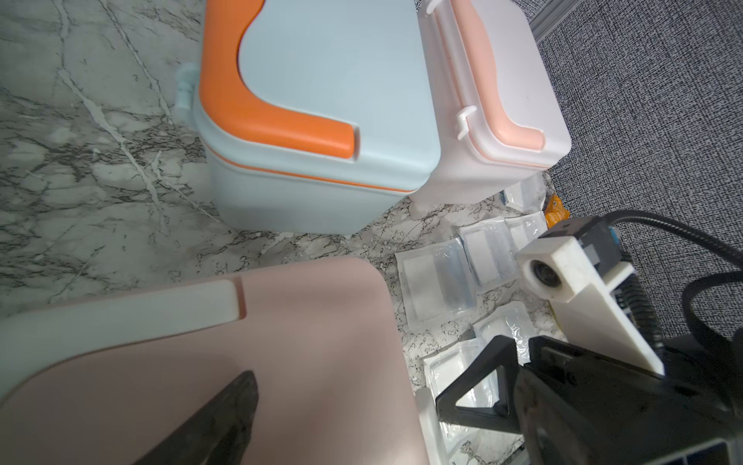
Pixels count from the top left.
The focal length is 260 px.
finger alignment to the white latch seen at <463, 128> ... Right by 82 mm, up by 62 mm
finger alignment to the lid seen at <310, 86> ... Left by 38 mm, up by 93 mm
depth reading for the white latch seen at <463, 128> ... 253 mm
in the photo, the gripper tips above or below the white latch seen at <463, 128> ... Below
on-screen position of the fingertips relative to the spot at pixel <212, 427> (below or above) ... Above
